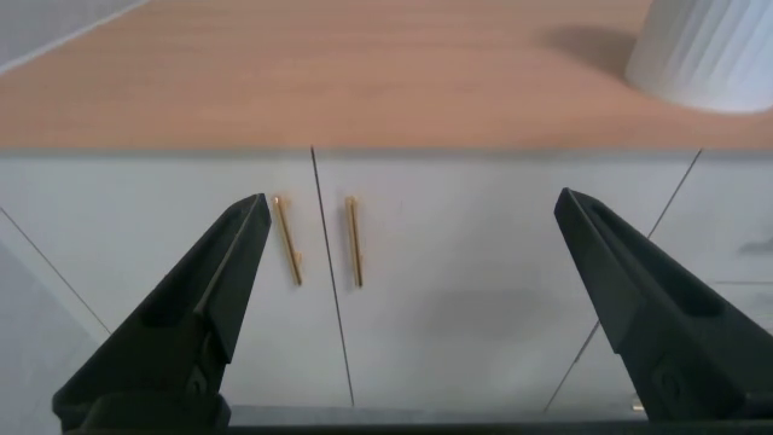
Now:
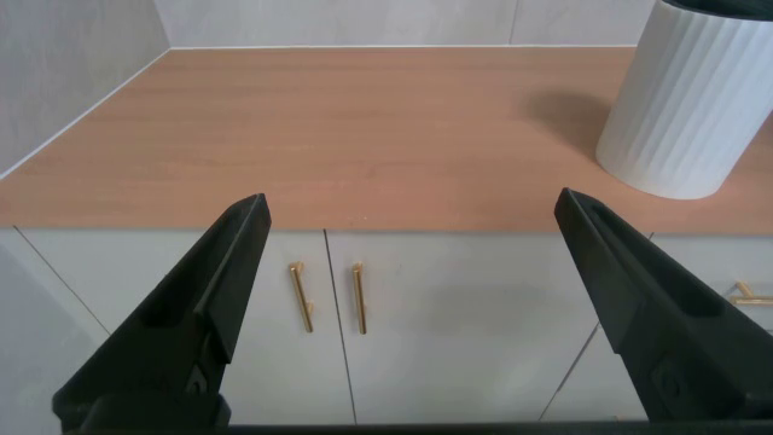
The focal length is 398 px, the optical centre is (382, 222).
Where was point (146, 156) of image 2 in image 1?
[112, 82]
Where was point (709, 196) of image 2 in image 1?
[765, 110]
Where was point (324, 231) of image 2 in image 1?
[312, 151]
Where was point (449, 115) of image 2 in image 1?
[456, 46]
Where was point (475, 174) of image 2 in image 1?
[488, 93]
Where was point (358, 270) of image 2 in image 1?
[352, 204]
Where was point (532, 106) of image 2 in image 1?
[548, 39]
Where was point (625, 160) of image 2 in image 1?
[664, 71]
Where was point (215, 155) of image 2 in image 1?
[190, 80]
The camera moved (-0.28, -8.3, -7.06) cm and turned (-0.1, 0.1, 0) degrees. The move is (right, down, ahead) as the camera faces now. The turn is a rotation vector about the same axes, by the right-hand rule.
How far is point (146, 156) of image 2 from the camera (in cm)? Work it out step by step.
In image 1: (112, 82)
Lens distortion: small
Corrected for the turn = (112, 82) rotated by (0.1, -0.1, 0) degrees = (111, 81)
Parallax in y = 81 − 156 = -75 px
Pixels from centre = 81 − 222 = -141 px
Depth = (focal length × move down − pixels from centre × move ahead) ÷ parallax = (398 × (-8.3) − (-141) × (-7.06)) ÷ (-75) = (-3303.4 − 995.46) ÷ (-75) = -4298.86 ÷ (-75) = 57.3 cm
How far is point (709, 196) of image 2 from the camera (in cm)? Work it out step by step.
In image 1: (765, 110)
Lens distortion: small
Corrected for the turn = (765, 110) rotated by (0.1, -0.1, 0) degrees = (764, 109)
Parallax in y = 109 − 196 = -87 px
Pixels from centre = 109 − 222 = -113 px
Depth = (focal length × move down − pixels from centre × move ahead) ÷ parallax = (398 × (-8.3) − (-113) × (-7.06)) ÷ (-87) = (-3303.4 − 797.78) ÷ (-87) = -4101.18 ÷ (-87) = 47.1 cm
